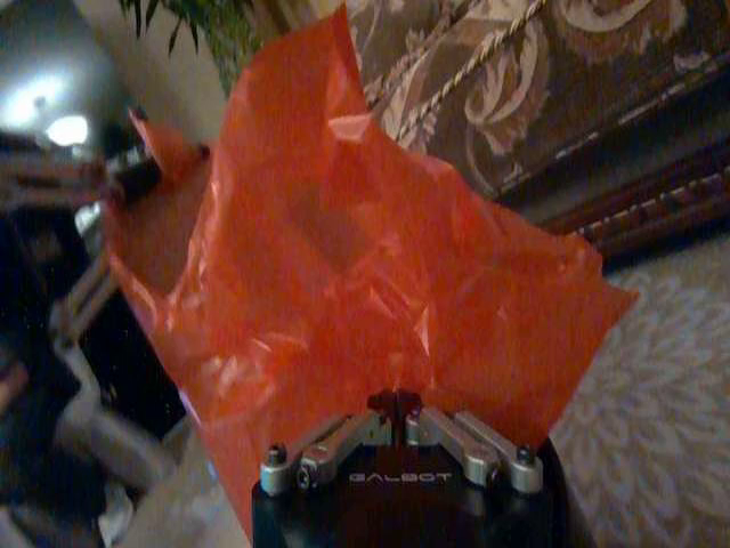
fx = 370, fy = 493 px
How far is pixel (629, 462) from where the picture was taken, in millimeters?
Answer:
Looking through the camera, pixel (629, 462) is about 508 millimeters away.
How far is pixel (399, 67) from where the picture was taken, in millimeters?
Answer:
Looking through the camera, pixel (399, 67) is about 756 millimeters away.
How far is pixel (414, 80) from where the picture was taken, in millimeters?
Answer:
Looking through the camera, pixel (414, 80) is about 664 millimeters away.
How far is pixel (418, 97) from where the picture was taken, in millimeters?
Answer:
Looking through the camera, pixel (418, 97) is about 648 millimeters away.
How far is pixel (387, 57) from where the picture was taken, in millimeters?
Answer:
Looking through the camera, pixel (387, 57) is about 764 millimeters away.
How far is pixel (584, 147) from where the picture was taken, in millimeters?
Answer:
Looking through the camera, pixel (584, 147) is about 535 millimeters away.
